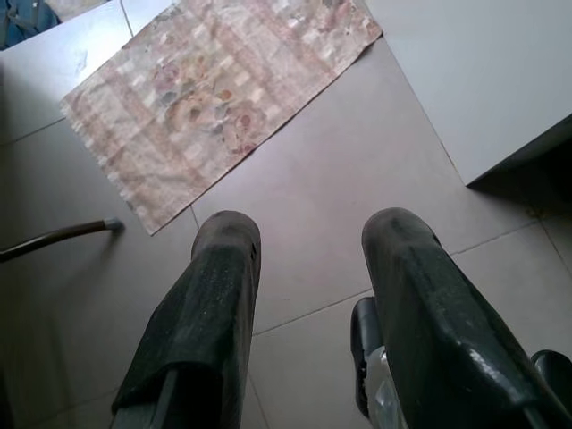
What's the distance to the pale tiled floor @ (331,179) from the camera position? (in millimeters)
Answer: 691mm
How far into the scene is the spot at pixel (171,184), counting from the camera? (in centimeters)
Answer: 73.2cm
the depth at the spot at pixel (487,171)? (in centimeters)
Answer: 56.7cm
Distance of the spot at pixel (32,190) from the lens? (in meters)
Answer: 0.784m
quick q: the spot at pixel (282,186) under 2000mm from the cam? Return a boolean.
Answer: True
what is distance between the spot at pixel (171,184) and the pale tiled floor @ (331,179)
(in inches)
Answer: 12.7in
